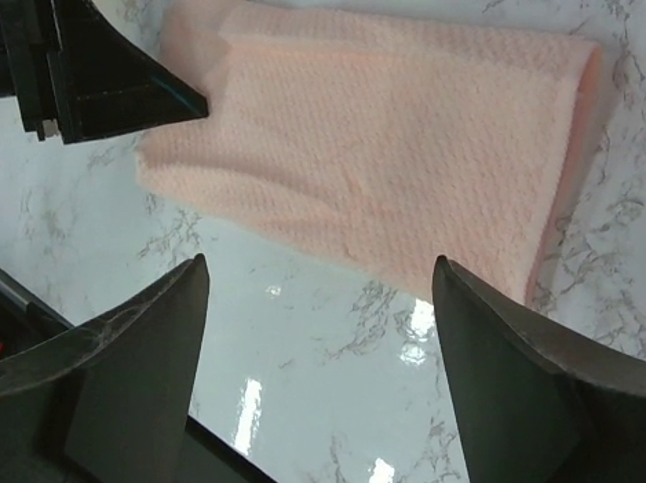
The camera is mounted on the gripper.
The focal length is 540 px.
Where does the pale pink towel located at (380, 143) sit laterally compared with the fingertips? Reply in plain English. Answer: The horizontal offset in the image from the tool tip to the pale pink towel located at (380, 143) is 1.2 inches to the right.
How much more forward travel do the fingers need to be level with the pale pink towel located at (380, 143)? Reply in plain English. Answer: Ignoring sideways offset, the pale pink towel located at (380, 143) is ahead of the fingertips along the gripper's axis by 4.7 inches.
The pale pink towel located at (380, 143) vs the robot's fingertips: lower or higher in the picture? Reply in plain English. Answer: The pale pink towel located at (380, 143) is higher in the picture.
